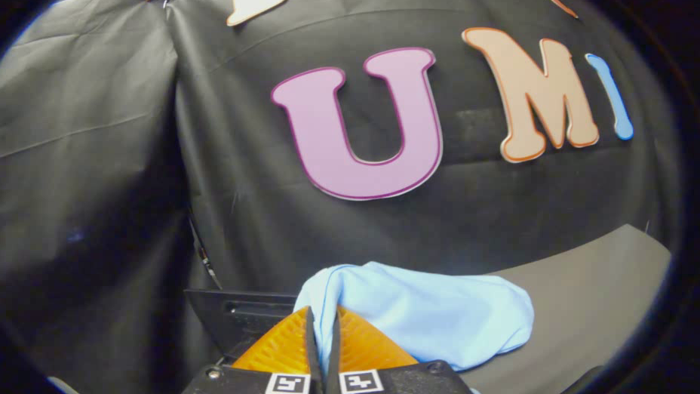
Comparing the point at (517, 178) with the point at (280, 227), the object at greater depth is the point at (280, 227).
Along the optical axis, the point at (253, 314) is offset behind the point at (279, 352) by 20 cm.
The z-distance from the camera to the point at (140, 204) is 35 cm.
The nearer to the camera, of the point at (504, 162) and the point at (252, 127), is the point at (504, 162).
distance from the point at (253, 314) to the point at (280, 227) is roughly 23 cm
